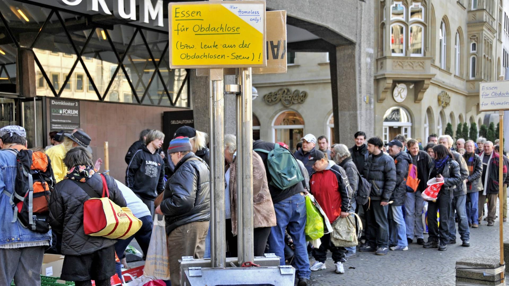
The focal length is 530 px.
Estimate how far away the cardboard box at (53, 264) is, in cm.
590.2
